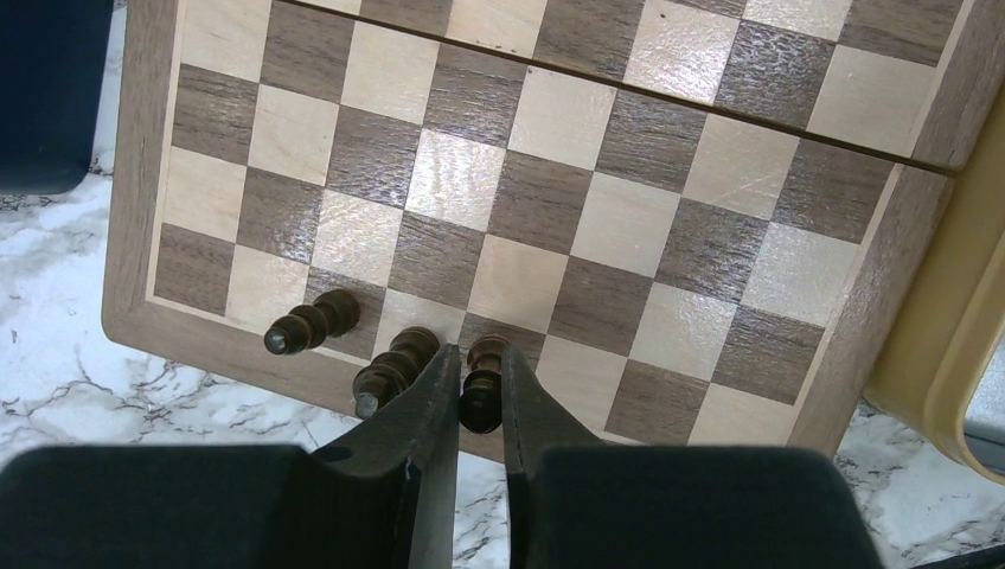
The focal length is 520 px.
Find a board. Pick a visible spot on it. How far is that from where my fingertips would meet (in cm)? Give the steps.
Where the fingertips would meet: pixel (482, 355), depth ≈ 14.9 cm
Board: pixel (529, 204), depth ≈ 17.9 cm
Ahead = object depth - fingertip depth = 17.9 - 14.9 = 3.0 cm
Right of the fingertips ≈ 1.5 cm
Down from the fingertips ≈ -4.9 cm
Total distance = sqrt(ahead^2 + right^2 + down^2) = sqrt(3.0^2 + 1.5^2 + (-4.9)^2) = 5.9 cm
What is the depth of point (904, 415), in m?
0.168
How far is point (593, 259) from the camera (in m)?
0.180
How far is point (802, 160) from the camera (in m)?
0.167
